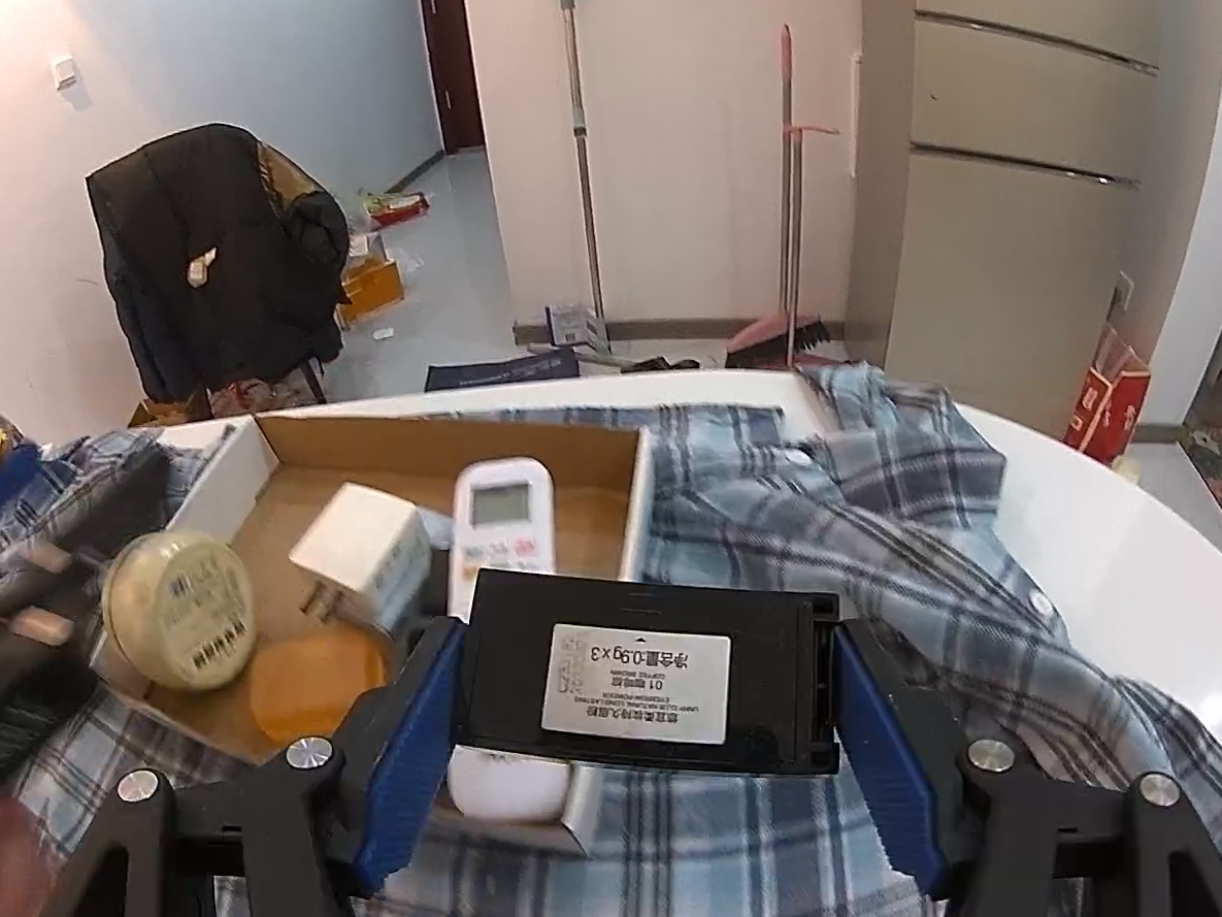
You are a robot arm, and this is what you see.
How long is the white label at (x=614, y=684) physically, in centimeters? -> 3.1 centimeters
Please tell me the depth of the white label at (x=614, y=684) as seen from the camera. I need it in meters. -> 0.103 meters
